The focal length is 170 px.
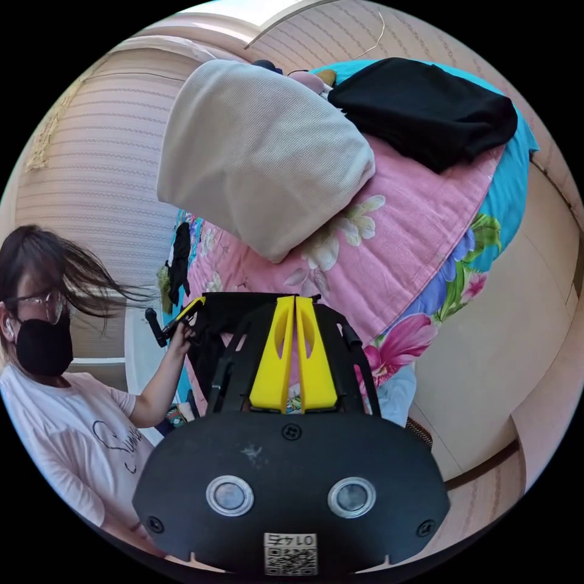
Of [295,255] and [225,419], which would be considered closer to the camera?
[225,419]

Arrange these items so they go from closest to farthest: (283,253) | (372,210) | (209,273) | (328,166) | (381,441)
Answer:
(381,441) → (328,166) → (372,210) → (283,253) → (209,273)

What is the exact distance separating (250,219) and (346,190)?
17.1cm

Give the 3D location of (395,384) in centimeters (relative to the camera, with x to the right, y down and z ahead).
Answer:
(37.1, 31.2, 51.8)

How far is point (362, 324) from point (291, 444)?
256 millimetres

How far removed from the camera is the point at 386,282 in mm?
237

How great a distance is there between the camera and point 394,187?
209 millimetres

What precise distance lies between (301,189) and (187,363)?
1.26 m

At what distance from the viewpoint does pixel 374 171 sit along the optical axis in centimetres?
21.4

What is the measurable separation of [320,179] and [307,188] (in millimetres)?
25

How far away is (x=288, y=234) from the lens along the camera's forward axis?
0.978 ft

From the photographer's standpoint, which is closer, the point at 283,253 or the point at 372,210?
the point at 372,210

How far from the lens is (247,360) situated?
7.3 cm

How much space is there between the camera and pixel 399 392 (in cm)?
50.0

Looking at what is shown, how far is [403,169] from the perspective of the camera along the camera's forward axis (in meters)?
0.19

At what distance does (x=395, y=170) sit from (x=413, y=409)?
0.99 m

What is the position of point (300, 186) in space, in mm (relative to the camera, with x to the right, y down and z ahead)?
(9, -160, 214)

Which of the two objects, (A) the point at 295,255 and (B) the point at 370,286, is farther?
(A) the point at 295,255

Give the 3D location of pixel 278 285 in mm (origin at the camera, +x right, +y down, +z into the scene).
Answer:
(-34, -32, 389)

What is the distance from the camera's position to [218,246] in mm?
632

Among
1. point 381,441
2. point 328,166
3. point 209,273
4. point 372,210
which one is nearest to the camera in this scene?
point 381,441

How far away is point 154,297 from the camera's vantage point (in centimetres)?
190.3

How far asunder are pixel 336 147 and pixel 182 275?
1.19 m
